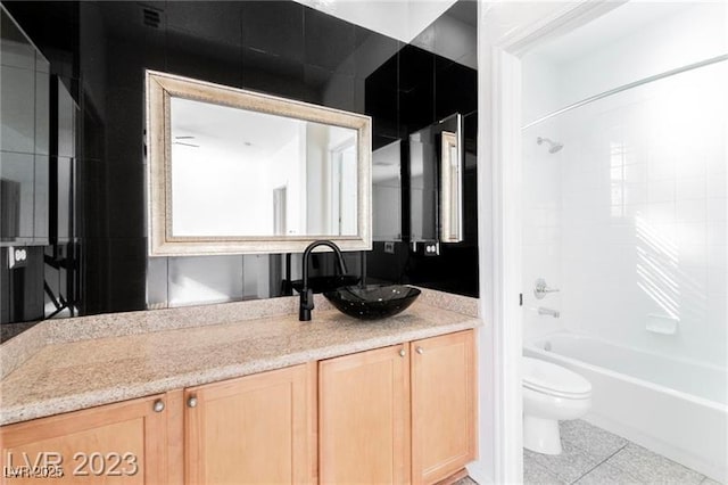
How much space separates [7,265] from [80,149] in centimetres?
51

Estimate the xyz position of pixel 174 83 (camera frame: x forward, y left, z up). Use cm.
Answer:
(140, 85, 71)

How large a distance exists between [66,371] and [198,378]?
403 millimetres

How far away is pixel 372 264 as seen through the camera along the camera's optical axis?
198 centimetres

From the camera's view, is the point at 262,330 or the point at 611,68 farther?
the point at 611,68

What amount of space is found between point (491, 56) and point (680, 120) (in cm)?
171

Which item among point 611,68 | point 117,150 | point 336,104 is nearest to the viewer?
point 117,150

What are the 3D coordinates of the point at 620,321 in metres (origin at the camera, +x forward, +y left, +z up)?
(2.44, -2.02, -0.62)

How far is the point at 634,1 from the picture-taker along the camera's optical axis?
2.00 metres

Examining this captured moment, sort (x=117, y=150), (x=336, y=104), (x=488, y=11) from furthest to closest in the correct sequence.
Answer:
(x=336, y=104), (x=488, y=11), (x=117, y=150)

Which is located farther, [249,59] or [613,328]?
[613,328]

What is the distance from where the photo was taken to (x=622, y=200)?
2445 millimetres

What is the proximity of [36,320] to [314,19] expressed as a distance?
74.9 inches

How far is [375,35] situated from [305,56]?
1.81ft

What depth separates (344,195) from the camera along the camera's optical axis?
188cm

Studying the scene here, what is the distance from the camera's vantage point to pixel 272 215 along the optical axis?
163 cm

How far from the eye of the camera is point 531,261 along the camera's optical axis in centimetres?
258

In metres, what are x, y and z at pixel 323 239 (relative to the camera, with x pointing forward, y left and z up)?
(1.78, 0.23, 0.02)

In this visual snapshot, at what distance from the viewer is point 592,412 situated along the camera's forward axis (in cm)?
210

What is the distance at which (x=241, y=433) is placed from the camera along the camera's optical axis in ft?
3.34

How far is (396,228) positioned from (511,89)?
986 mm

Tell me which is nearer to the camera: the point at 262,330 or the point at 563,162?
the point at 262,330

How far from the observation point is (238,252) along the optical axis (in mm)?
1539
